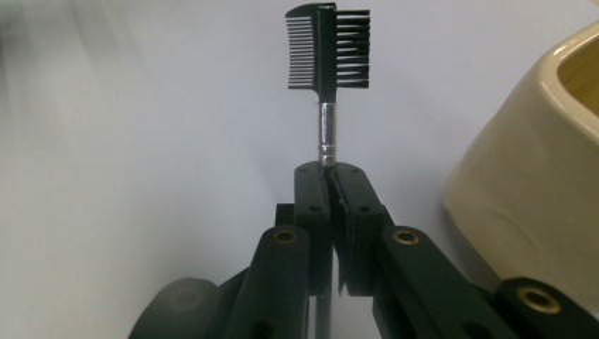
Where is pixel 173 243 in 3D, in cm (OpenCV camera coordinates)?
(-8.2, 4.9, 19.9)

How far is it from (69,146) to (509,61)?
0.348 metres

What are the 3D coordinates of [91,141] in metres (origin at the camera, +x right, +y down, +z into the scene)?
(-0.167, -0.021, 0.244)

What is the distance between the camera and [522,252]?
5.19 inches

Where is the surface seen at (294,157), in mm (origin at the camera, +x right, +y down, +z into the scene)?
(-3, -8, 215)

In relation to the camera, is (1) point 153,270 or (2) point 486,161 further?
(1) point 153,270

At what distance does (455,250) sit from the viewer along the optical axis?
6.94 inches

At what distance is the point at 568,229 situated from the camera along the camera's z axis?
0.340ft

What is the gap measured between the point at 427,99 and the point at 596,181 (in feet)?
0.480

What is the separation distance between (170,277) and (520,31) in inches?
12.28

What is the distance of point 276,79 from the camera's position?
24.8cm

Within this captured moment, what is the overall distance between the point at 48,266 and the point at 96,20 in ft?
0.803

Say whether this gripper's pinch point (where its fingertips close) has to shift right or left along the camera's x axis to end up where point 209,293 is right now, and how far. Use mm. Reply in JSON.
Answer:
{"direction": "left", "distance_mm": 25}

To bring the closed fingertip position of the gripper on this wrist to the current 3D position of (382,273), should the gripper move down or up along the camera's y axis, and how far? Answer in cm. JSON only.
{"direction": "down", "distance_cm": 1.8}

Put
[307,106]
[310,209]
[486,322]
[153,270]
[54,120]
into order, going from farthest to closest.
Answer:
1. [54,120]
2. [307,106]
3. [153,270]
4. [310,209]
5. [486,322]

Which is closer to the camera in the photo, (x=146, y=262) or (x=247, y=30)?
(x=146, y=262)

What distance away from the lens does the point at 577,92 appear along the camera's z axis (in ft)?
0.461

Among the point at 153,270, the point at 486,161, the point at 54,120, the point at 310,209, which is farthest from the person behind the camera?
the point at 54,120

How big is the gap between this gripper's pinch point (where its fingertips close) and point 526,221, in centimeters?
8.2

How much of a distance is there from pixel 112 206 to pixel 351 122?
0.181 m

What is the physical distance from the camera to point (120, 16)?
1.012 ft

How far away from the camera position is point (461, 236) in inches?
7.07

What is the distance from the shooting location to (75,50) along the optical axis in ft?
0.966

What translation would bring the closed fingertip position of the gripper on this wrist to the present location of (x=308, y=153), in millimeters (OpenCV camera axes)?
(-2, -17, 103)

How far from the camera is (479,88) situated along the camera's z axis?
0.221m

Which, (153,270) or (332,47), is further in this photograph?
(153,270)

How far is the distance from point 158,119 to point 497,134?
23.0 cm
